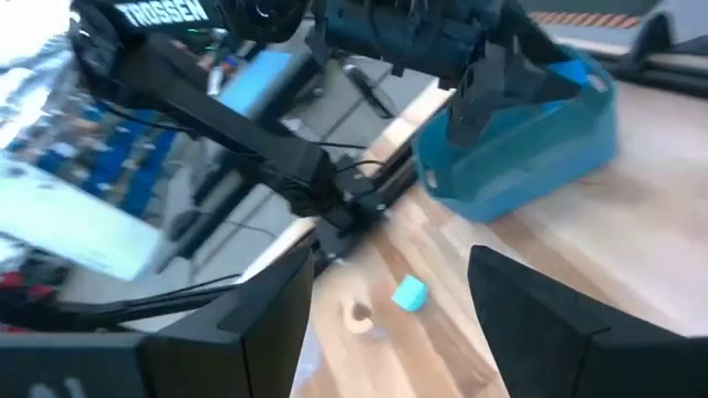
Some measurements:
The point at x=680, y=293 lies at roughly 27.4 centimeters from the camera.
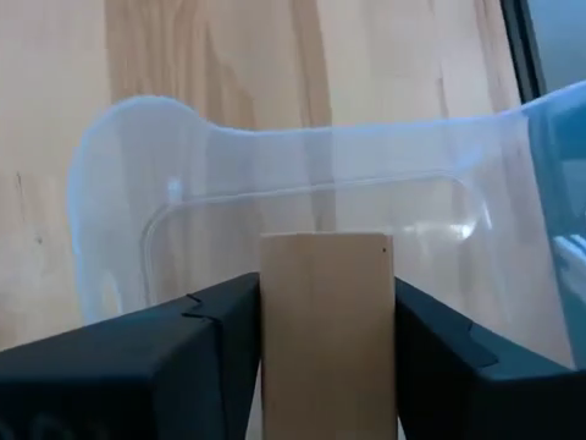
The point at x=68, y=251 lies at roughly 15.9 centimeters from the camera.
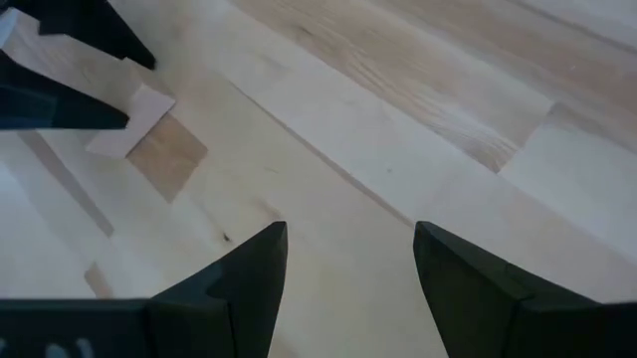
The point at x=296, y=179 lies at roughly 18.9 centimeters from the camera.
